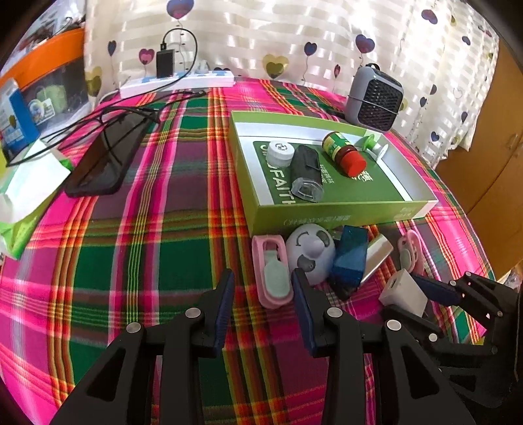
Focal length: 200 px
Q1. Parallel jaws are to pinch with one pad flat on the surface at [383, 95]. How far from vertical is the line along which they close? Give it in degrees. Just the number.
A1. 86

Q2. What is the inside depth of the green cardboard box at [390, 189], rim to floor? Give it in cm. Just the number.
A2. 3.4

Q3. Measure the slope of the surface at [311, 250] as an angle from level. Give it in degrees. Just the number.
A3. 17

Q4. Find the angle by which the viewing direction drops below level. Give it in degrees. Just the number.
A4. 50

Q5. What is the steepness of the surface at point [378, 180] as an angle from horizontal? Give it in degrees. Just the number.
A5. 1

